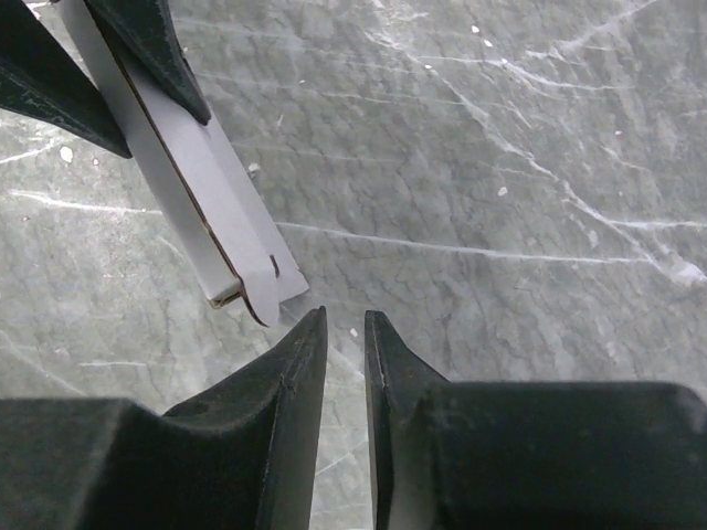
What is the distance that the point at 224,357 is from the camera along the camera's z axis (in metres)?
0.237

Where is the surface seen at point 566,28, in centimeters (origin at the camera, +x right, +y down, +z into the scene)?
(12.1, -13.4, 26.6)

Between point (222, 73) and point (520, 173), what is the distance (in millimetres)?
168

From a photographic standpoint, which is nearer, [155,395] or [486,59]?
[155,395]

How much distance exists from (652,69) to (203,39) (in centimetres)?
25.0

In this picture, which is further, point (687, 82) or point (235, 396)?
point (687, 82)

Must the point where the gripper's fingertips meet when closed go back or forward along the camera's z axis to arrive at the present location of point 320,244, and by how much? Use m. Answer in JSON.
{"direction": "forward", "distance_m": 0.096}

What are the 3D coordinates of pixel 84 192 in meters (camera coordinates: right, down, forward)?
(-0.136, -0.037, 0.244)

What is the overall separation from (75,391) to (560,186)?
0.267 m

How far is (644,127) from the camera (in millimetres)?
261

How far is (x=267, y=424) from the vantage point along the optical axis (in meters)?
0.066

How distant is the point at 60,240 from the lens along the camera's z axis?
0.240 metres

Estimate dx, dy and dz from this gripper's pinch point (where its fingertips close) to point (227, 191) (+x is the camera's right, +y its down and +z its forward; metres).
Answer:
(-0.040, -0.043, 0.012)

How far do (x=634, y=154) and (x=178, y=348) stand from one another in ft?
0.861

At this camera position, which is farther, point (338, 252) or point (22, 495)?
point (338, 252)

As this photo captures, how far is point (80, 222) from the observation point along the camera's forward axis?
0.793ft

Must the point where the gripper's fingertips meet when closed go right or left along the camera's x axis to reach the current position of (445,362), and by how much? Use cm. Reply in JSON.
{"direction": "right", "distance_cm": 4.9}

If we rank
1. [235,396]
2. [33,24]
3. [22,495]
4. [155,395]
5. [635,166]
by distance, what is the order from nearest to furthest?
[22,495], [235,396], [33,24], [155,395], [635,166]

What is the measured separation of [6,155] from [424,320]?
0.749 feet

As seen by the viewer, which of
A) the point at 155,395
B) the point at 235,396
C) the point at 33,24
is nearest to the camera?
the point at 235,396

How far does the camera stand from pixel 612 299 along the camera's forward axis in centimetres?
24.9

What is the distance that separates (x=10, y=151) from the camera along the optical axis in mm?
245

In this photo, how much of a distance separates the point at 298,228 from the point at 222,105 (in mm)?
77

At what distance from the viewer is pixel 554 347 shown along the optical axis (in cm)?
24.4

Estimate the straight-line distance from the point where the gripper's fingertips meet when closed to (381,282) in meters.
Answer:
0.097

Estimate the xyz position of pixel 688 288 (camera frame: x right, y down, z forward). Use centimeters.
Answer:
(18.0, 1.3, 25.1)

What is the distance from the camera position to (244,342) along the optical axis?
238 millimetres
